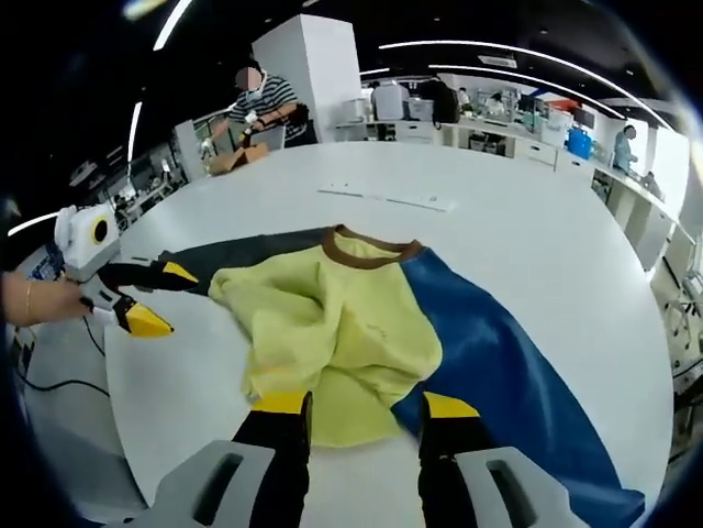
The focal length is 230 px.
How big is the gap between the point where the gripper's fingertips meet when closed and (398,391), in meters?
0.037

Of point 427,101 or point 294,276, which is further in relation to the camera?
point 427,101

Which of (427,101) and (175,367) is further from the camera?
(427,101)

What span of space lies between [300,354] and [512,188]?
545 mm

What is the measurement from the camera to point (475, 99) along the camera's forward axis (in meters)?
3.331

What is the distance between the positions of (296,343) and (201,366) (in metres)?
0.120

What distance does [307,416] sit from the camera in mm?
82

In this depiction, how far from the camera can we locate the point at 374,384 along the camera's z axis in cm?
15.9

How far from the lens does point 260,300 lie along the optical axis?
22.3 cm

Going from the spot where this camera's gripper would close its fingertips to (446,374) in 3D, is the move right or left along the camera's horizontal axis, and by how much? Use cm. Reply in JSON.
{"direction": "right", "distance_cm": 5.6}

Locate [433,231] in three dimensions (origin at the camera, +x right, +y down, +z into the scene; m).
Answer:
(0.105, -0.076, 0.316)

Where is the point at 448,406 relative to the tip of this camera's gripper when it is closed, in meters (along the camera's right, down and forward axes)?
(0.027, -0.003, -0.042)

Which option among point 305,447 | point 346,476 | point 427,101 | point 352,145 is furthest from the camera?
point 427,101

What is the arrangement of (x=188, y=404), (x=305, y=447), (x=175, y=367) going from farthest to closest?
(x=175, y=367), (x=188, y=404), (x=305, y=447)

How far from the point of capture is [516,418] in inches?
4.90

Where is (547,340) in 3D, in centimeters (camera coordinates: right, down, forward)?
(18.1, 5.4, 16.6)

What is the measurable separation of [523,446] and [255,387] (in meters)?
0.210

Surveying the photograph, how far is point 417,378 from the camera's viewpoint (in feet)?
0.515

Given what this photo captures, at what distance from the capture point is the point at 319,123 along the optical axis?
91.16 inches

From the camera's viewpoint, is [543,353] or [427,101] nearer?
[543,353]

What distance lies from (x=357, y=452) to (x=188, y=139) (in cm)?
612.5

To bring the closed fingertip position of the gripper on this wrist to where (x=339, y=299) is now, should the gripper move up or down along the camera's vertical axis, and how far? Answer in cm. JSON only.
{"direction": "up", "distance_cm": 4.2}

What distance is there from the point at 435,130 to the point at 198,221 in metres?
2.120

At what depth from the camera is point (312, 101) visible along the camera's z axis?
2.130 m

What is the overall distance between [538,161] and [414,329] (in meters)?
2.136

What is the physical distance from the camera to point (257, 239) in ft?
1.203

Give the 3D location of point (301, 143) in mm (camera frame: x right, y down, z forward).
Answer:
(-393, -951, 1328)
